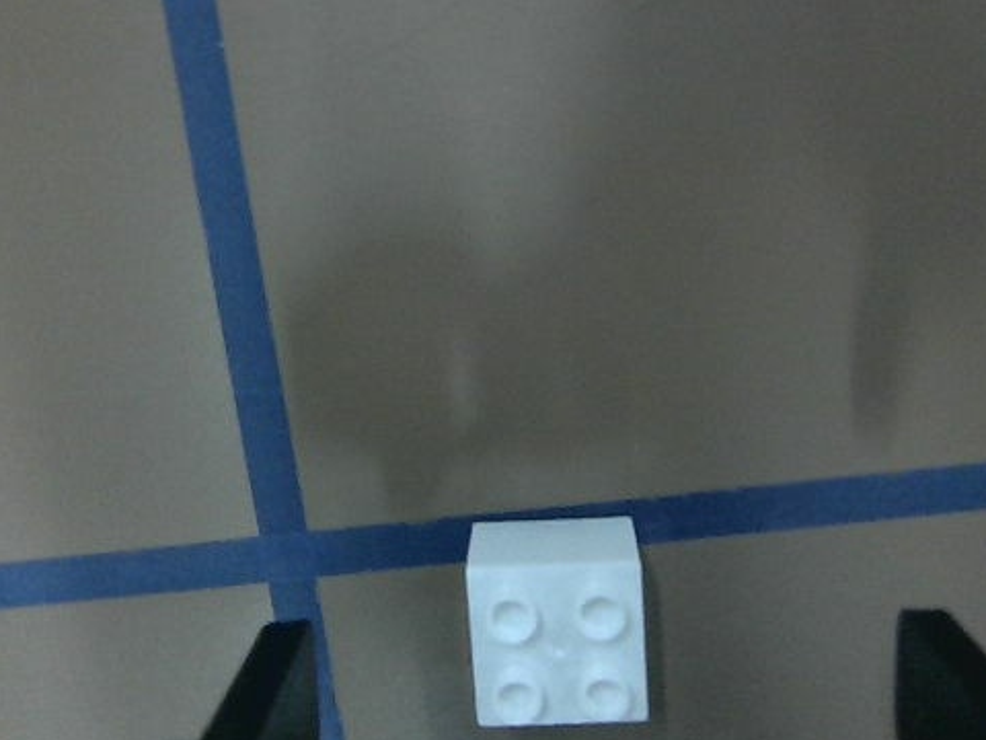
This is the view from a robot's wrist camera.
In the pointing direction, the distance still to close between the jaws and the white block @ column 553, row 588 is 0.9 centimetres.
